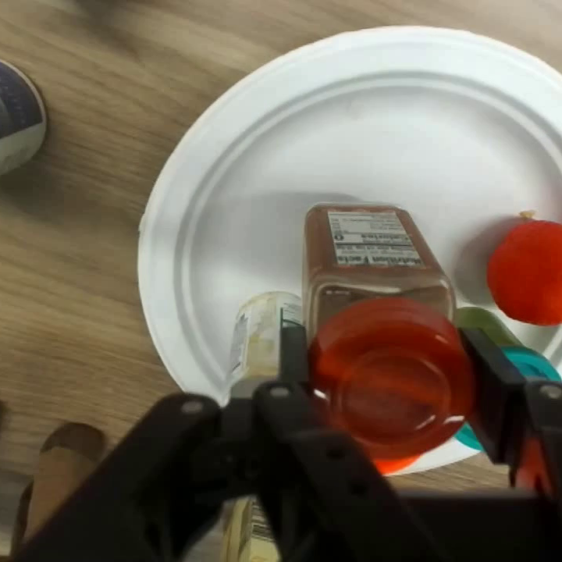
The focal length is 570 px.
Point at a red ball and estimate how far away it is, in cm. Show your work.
Location: (542, 264)
Opposite edges: (538, 324), (544, 221)
Apparent size = √((544 - 538)² + (324 - 221)²) = 103 px
True size ≈ 4.4 cm
Depth = focal length · true size / apparent size = 570 · 4.4 / 103 = 24.3 cm
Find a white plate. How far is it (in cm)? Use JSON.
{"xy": [417, 118], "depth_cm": 24.2}
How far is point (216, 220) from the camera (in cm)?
25.9
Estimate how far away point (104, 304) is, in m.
0.29
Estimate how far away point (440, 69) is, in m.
0.22
